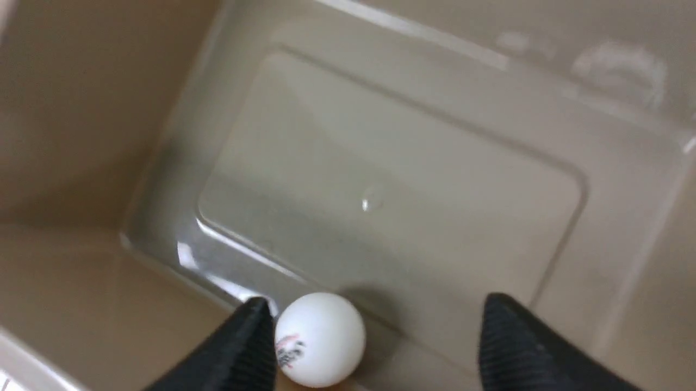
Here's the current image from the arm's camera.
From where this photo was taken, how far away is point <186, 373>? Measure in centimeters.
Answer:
about 8.2 centimeters
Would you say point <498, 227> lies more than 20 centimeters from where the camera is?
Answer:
yes
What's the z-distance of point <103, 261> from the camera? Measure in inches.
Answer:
about 10.0 inches
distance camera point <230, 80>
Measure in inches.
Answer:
about 11.3 inches
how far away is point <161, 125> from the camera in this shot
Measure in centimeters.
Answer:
about 27.8 centimeters
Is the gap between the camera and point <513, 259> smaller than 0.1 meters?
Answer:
no
